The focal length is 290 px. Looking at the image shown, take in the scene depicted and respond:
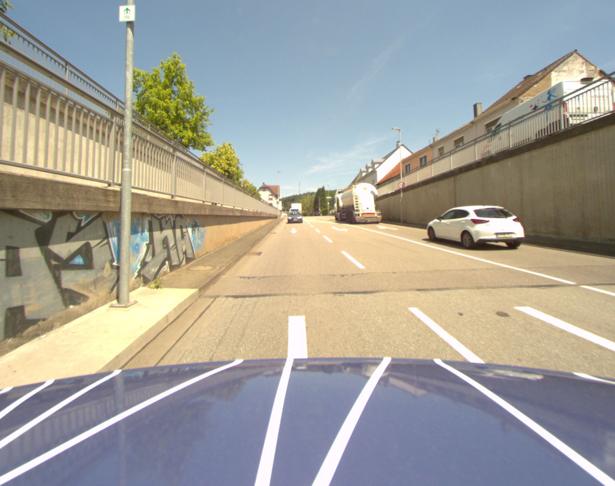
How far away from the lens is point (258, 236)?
17.0 meters

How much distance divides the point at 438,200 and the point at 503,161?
6.40 metres

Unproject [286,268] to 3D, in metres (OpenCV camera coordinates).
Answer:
(-0.68, 0.73, 8.61)

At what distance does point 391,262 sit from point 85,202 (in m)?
8.09

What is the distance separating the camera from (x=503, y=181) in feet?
44.9

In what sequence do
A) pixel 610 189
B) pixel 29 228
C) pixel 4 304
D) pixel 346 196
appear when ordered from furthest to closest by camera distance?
pixel 346 196 → pixel 610 189 → pixel 29 228 → pixel 4 304

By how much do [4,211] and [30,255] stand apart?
0.60 meters

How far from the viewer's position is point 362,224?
25723 mm

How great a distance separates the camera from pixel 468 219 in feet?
33.9

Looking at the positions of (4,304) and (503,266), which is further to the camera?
(503,266)

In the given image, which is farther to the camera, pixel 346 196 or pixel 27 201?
pixel 346 196

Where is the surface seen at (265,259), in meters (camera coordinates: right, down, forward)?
(-1.51, 0.53, 10.02)

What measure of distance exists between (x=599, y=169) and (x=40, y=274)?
1412 centimetres

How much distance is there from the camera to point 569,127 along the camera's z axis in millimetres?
10516

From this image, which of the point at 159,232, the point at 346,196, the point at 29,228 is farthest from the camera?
the point at 346,196

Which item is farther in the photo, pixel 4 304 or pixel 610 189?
pixel 610 189

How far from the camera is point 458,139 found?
1184 inches

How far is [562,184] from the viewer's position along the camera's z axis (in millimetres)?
10843

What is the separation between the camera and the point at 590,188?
987cm

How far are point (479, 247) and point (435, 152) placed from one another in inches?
1144

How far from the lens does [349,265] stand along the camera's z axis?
9.08 metres

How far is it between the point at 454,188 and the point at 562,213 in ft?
23.3

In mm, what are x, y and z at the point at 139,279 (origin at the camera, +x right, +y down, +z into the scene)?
(-3110, 655, 5185)
